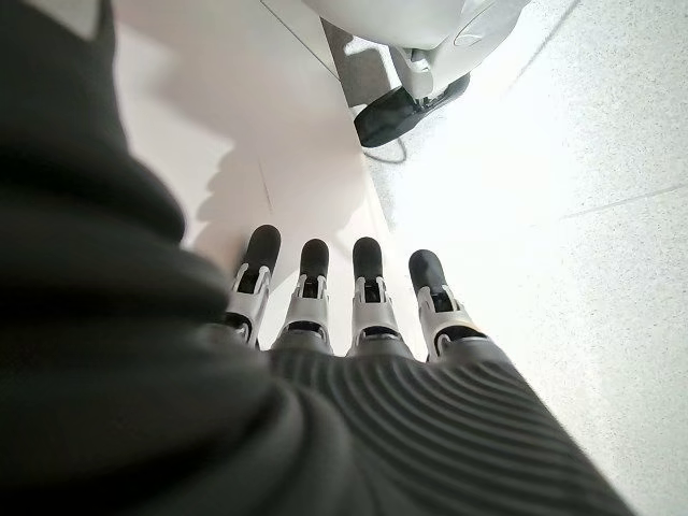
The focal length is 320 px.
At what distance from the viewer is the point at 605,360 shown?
1.678ft

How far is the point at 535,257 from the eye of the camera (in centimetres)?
51.0

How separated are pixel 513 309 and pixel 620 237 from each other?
0.592 ft

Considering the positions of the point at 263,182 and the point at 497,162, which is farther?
the point at 497,162

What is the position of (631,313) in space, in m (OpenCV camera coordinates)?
(0.484, 0.081, 0.484)

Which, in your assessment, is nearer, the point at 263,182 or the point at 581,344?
the point at 263,182

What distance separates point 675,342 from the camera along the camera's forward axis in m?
0.471

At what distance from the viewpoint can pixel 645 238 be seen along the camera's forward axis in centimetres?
45.6

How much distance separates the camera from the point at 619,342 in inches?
19.66

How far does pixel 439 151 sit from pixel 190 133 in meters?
0.468

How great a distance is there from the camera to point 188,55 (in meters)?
0.161

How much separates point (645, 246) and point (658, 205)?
0.196 feet

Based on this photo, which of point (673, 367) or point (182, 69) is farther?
point (673, 367)

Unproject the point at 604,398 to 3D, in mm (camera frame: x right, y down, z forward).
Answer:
(480, 230, 524)

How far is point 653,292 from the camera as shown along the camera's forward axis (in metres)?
0.468

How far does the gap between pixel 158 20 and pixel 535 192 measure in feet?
1.756

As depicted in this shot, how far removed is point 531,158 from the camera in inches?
18.97

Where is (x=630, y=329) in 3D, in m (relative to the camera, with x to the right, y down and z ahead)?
(0.488, 0.107, 0.490)

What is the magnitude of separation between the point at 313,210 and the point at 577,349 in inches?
21.33

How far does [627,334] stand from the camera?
0.493 m

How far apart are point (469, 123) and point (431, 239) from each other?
190mm
